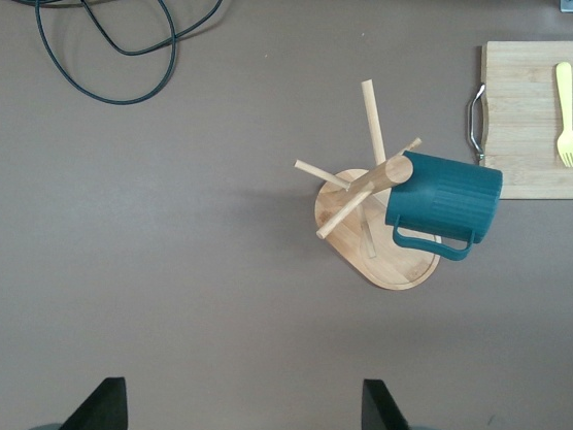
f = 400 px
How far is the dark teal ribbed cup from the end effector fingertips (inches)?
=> about 11.9 inches
